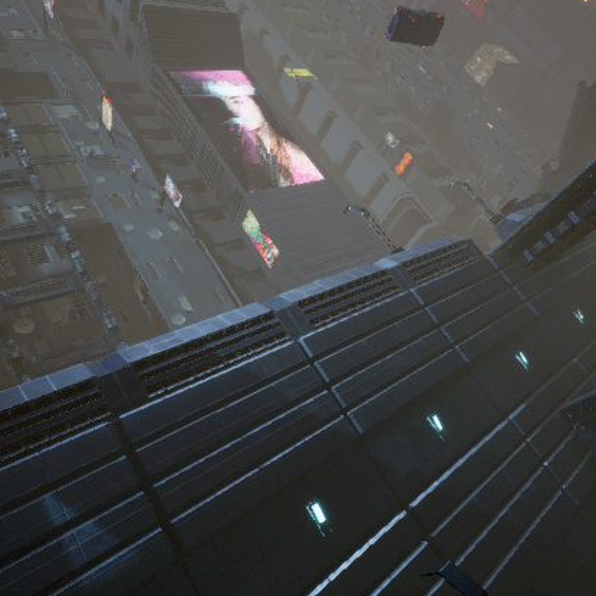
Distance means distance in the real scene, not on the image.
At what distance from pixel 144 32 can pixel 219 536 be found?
40.8 meters

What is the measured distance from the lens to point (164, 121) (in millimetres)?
40385

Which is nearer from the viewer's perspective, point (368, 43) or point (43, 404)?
point (43, 404)

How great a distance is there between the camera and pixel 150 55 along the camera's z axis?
39.2 meters

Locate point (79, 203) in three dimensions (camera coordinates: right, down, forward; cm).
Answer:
(-1418, -613, 3035)

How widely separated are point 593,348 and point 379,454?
1365 cm

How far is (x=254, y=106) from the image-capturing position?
1885 inches

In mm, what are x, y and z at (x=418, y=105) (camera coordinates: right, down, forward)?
(18739, -29726, 72065)

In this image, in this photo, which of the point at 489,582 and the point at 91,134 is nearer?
the point at 489,582

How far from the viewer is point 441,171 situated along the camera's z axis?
2375 inches

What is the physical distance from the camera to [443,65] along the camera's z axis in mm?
76742

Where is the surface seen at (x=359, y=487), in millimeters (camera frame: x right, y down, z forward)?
(1781, 5455, 12986)

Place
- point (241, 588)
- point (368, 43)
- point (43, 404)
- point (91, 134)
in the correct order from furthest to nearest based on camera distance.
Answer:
point (368, 43) > point (91, 134) > point (43, 404) > point (241, 588)

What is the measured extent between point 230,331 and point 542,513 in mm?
11826

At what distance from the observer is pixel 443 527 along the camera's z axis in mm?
13030

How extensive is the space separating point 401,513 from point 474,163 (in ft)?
240

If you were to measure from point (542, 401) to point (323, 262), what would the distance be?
1900 centimetres

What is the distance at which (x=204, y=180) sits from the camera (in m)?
38.1

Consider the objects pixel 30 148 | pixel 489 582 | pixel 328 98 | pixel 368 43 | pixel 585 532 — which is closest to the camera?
pixel 489 582

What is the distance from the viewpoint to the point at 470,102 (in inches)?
2719

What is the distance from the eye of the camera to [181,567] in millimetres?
10235

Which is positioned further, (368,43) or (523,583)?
(368,43)

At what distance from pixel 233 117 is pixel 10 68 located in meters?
23.5
